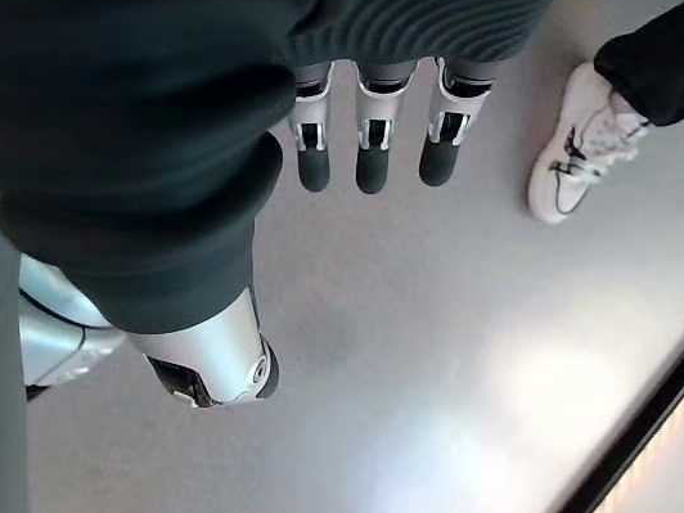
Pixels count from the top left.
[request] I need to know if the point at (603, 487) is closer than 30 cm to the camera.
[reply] nope
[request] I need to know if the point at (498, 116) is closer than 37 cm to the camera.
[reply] nope
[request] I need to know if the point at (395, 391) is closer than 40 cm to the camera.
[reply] nope
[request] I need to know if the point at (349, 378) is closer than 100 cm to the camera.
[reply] yep
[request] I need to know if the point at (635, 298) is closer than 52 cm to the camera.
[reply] nope
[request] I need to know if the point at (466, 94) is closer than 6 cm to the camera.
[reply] nope
